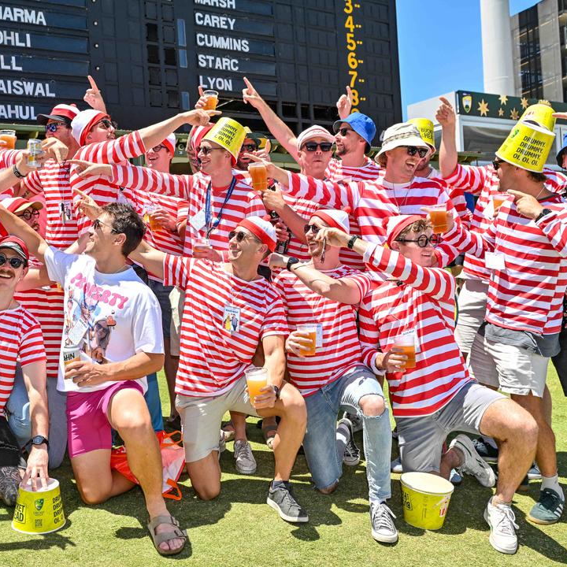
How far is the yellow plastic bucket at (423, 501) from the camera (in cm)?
367.8
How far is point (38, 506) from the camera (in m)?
3.525
